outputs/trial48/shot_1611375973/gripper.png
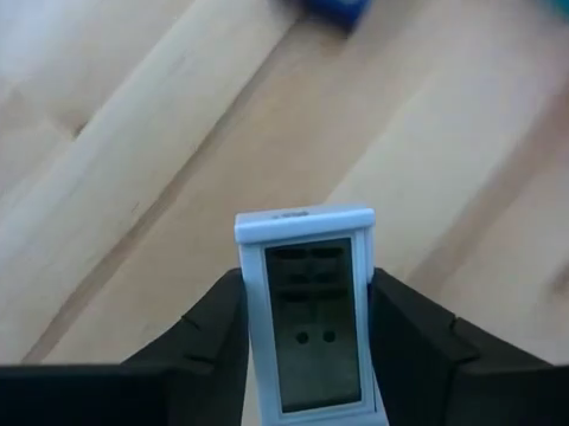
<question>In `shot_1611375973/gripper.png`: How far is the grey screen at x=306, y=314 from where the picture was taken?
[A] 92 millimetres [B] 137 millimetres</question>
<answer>[A] 92 millimetres</answer>
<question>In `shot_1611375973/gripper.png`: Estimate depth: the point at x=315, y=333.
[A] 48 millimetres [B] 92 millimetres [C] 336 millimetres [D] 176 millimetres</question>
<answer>[B] 92 millimetres</answer>
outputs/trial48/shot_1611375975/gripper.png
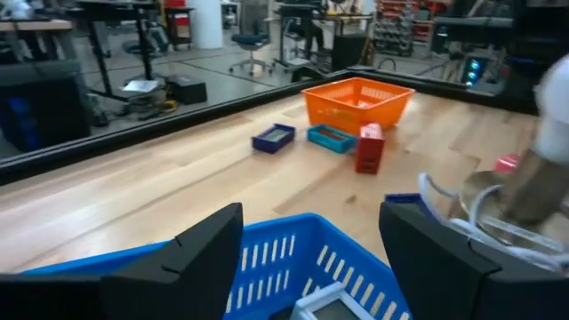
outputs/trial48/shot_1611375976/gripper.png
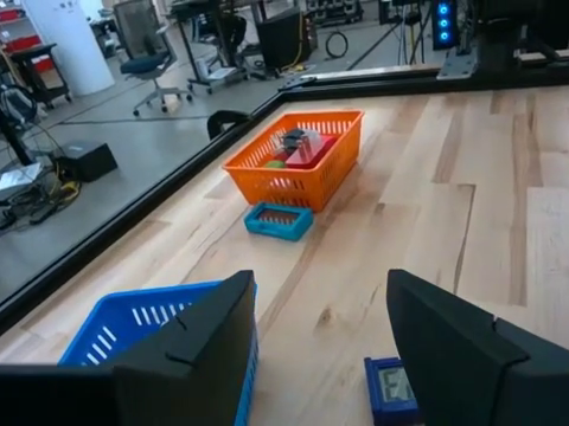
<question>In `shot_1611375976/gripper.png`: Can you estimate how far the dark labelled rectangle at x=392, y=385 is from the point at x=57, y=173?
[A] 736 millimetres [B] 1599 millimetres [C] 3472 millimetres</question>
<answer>[C] 3472 millimetres</answer>
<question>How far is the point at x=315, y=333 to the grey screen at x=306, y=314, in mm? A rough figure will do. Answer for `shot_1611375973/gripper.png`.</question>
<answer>5 millimetres</answer>
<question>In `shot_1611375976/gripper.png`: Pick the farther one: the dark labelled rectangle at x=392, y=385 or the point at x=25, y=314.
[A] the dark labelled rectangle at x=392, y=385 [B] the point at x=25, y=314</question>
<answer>[B] the point at x=25, y=314</answer>
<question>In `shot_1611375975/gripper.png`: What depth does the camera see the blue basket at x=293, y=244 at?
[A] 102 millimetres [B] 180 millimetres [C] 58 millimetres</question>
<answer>[B] 180 millimetres</answer>
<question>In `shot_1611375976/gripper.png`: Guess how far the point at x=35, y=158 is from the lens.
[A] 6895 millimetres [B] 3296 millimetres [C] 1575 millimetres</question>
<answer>[B] 3296 millimetres</answer>
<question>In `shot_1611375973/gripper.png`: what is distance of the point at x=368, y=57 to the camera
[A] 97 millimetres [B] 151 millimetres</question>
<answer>[B] 151 millimetres</answer>
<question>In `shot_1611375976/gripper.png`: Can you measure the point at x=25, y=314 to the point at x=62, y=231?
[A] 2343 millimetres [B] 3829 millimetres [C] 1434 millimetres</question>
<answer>[A] 2343 millimetres</answer>
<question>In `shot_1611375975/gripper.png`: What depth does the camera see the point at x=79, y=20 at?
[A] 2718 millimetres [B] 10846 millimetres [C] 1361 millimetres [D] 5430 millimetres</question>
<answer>[A] 2718 millimetres</answer>
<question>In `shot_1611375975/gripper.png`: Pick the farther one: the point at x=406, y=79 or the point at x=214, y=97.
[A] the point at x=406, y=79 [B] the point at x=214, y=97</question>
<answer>[B] the point at x=214, y=97</answer>
